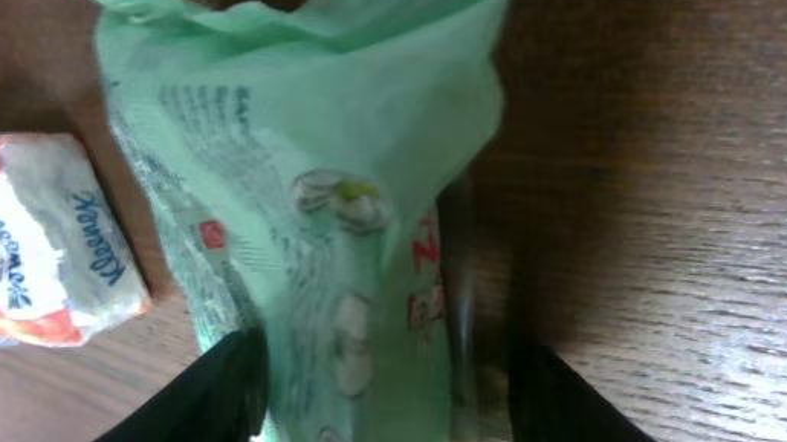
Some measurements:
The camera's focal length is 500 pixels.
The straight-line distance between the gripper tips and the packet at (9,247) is 94 mm.
